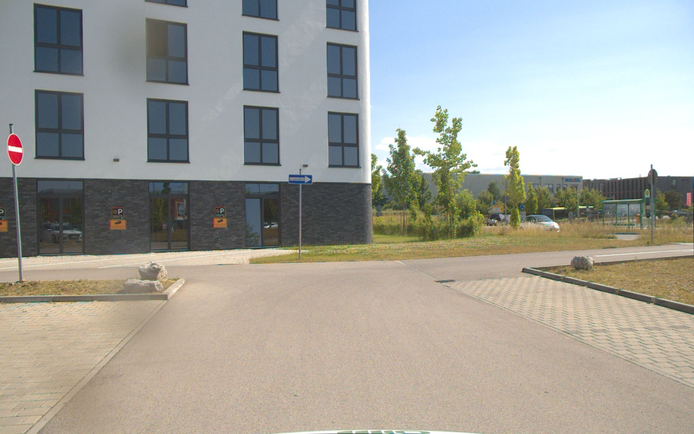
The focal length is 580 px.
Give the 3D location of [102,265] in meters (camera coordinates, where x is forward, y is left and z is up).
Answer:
(18.86, 8.09, -1.60)

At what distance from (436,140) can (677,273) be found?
18823mm

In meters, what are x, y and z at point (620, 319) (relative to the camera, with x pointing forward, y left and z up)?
(8.76, -4.03, -1.52)

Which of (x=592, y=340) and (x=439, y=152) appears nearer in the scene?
(x=592, y=340)

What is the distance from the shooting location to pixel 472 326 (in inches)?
323

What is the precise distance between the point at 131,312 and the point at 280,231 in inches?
684

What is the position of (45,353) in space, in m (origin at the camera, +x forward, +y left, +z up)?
(6.60, 3.47, -1.51)

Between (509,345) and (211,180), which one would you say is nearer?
(509,345)

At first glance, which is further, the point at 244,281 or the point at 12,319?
the point at 244,281

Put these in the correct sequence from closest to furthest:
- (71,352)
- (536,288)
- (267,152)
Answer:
(71,352)
(536,288)
(267,152)

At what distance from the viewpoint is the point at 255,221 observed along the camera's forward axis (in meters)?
26.8

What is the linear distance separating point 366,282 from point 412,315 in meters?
4.88

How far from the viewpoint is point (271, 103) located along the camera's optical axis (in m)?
26.6

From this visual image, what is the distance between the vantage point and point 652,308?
9.55 meters

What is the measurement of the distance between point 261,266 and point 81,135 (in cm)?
1072

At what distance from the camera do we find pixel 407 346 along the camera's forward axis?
22.9ft

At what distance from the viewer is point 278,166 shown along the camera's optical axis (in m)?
26.7

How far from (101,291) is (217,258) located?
32.4 ft

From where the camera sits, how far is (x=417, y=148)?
3220 centimetres

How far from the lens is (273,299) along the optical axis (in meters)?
10.9

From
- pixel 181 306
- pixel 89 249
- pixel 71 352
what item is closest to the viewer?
pixel 71 352

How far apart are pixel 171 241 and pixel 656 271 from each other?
18401mm

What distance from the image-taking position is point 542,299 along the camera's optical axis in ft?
35.7
